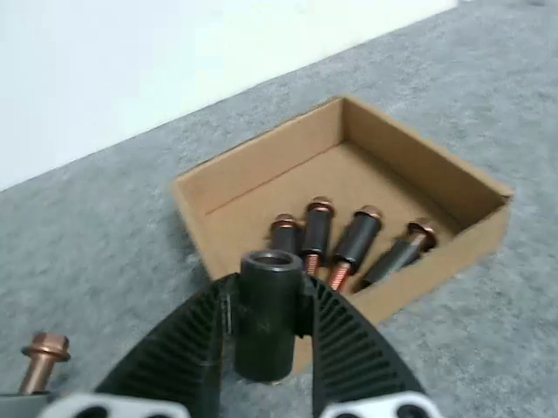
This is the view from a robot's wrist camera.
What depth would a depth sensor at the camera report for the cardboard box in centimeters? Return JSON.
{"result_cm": 31.5}
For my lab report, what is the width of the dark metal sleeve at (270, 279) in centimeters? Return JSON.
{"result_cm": 1.8}
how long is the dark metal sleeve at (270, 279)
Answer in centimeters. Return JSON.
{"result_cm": 4.0}
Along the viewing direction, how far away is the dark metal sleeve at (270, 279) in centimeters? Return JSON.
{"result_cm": 11.5}
